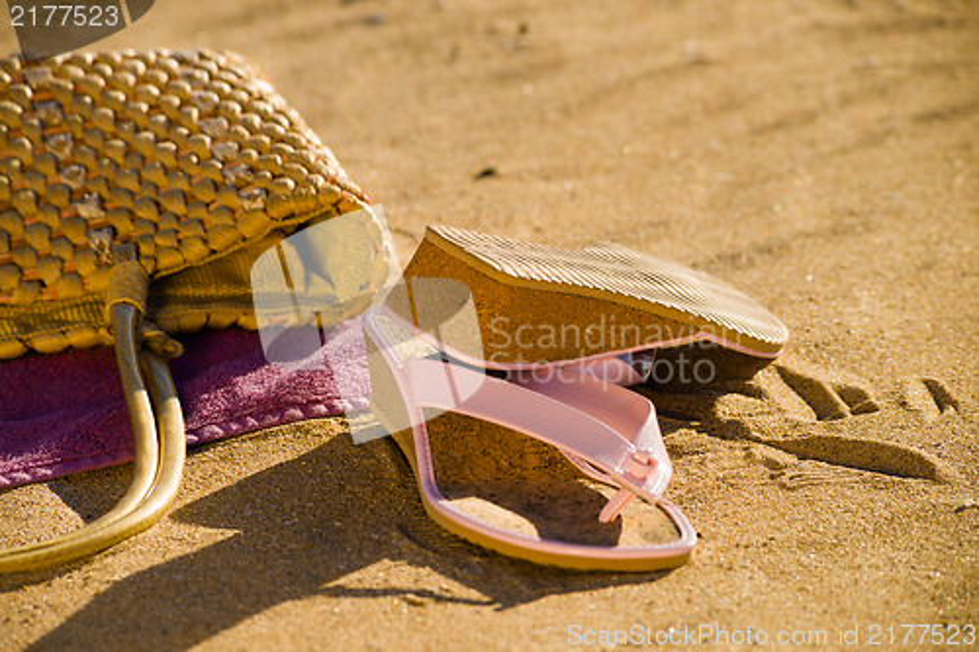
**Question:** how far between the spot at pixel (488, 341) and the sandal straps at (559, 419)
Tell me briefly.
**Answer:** Looks like 2.3 inches.

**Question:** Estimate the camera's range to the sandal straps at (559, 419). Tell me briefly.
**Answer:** About 30.6 inches.

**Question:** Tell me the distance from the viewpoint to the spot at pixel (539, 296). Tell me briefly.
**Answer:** 31.5 inches, roughly.

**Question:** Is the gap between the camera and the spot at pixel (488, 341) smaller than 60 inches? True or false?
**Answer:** true

